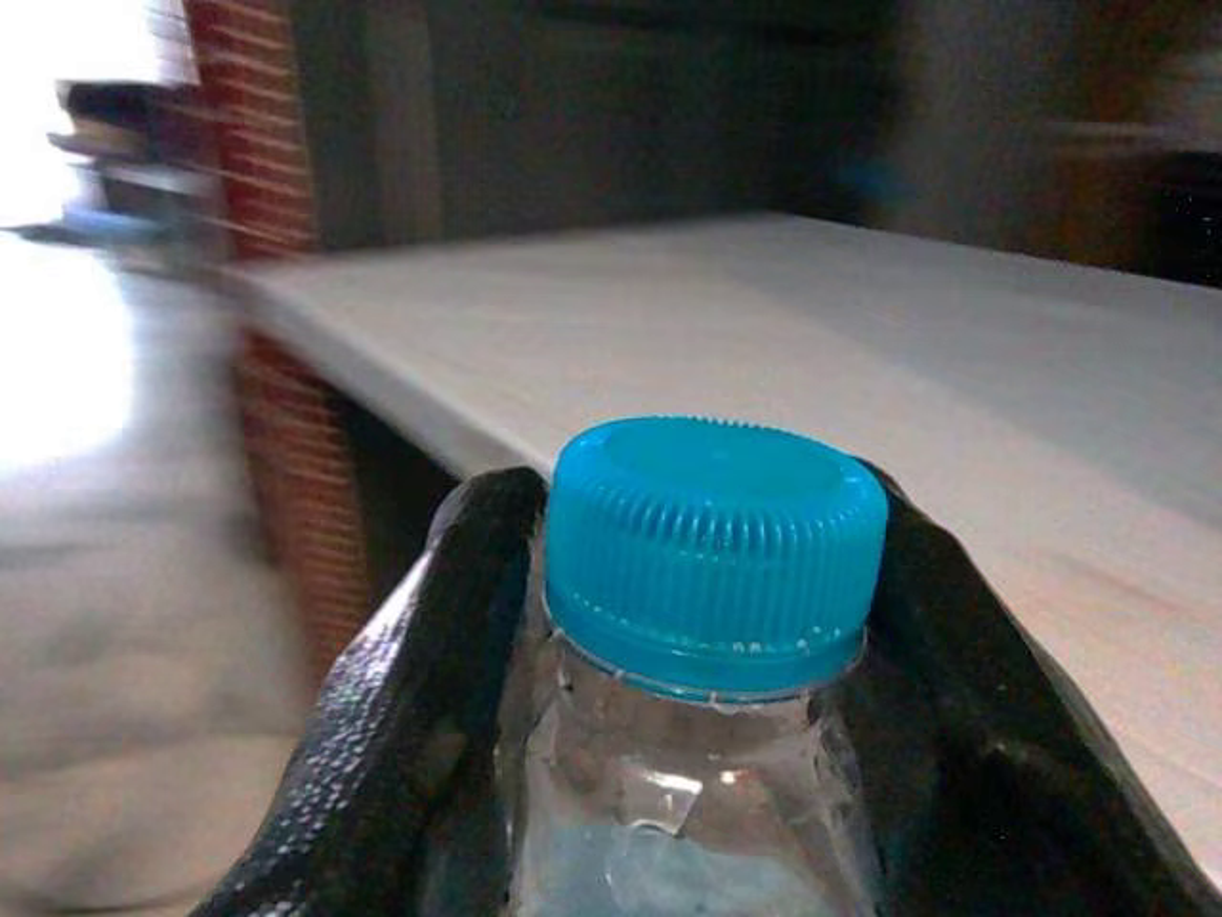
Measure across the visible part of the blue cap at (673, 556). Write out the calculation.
Physical size ≈ 3.0 cm
Edge pixels: (543, 540), (875, 583)
Apparent size = √((875 - 543)² + (583 - 540)²) = 335 px
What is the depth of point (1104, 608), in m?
0.267
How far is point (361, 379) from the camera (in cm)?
50.0
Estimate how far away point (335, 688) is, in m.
0.060
